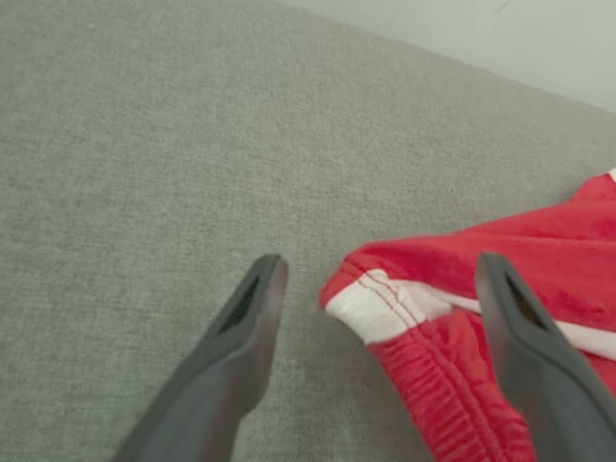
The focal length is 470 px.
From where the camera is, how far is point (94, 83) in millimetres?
209

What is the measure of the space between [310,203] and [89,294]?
0.086m

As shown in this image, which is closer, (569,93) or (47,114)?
(47,114)

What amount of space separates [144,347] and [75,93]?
11.6 centimetres

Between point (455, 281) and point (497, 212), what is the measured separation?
0.351ft

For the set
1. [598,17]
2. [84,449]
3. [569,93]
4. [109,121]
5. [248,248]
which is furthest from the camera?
[569,93]

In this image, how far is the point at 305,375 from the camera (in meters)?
0.156

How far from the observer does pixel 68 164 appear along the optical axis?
0.179 metres

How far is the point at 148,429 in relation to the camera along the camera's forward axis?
0.067 metres

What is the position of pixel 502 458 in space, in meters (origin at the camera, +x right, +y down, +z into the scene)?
(0.045, 0.053, 0.109)

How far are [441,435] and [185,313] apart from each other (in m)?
0.085

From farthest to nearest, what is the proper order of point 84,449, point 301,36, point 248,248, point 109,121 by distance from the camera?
point 301,36
point 109,121
point 248,248
point 84,449

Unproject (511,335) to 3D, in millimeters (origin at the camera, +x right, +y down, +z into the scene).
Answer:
(34, 17, 77)

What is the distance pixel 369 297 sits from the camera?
133 mm

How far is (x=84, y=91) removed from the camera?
0.204 meters

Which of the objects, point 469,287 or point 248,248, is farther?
point 248,248

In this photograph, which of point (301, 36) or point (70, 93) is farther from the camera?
point (301, 36)

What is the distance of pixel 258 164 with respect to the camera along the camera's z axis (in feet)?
0.669

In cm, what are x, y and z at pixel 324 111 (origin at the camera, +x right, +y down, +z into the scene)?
(0.8, -6.2, 24.4)

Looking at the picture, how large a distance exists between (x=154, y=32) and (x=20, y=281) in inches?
5.96

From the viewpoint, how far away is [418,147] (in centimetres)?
24.8

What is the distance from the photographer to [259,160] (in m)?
0.206

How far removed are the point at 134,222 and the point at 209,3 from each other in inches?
7.10
